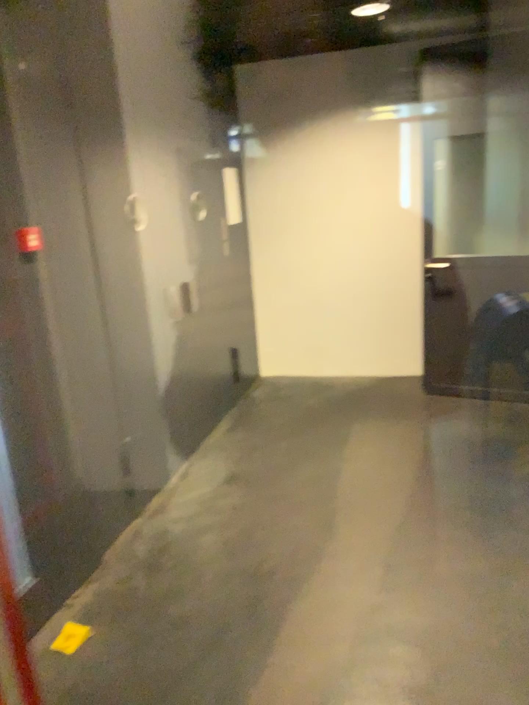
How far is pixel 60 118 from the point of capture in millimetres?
2596

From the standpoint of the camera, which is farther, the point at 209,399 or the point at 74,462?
the point at 209,399

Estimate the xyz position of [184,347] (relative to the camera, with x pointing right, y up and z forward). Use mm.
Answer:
(-518, -15, 3900)

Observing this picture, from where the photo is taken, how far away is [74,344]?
2.69m

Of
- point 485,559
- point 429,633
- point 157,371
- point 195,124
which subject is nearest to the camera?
point 429,633

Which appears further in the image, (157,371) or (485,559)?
(157,371)

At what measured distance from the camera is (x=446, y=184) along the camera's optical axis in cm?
442

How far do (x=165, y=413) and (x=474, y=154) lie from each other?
2.88 meters

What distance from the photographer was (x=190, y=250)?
415 centimetres

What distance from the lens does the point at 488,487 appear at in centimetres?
306

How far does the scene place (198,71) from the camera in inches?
166

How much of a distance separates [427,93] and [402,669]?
346cm

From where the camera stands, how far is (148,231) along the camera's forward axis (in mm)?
3408

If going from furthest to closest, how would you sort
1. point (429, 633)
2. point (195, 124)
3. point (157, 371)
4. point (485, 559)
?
point (195, 124)
point (157, 371)
point (485, 559)
point (429, 633)

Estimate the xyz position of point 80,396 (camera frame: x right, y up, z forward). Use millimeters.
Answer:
(-845, -239, 2730)

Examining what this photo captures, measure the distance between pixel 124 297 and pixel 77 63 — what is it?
1.13 m

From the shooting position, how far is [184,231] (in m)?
4.00

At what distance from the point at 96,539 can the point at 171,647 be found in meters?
0.78

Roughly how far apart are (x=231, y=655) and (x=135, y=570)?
74cm

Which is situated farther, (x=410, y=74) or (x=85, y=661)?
(x=410, y=74)

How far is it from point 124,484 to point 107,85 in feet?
6.71

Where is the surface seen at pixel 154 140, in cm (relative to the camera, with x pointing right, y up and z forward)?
(-64, 120, 348)

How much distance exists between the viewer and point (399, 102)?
14.5 ft
